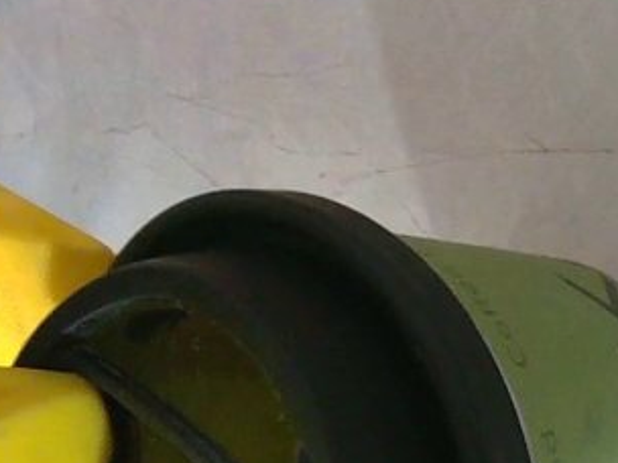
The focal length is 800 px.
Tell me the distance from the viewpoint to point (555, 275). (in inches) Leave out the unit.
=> 5.4
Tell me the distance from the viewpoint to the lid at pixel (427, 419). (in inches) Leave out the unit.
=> 3.5
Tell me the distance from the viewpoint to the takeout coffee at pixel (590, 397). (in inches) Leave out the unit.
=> 4.3
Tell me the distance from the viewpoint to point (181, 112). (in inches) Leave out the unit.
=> 11.8
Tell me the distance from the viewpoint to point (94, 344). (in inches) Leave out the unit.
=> 4.6
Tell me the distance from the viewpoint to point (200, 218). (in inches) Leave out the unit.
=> 4.5
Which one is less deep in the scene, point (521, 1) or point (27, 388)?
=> point (27, 388)
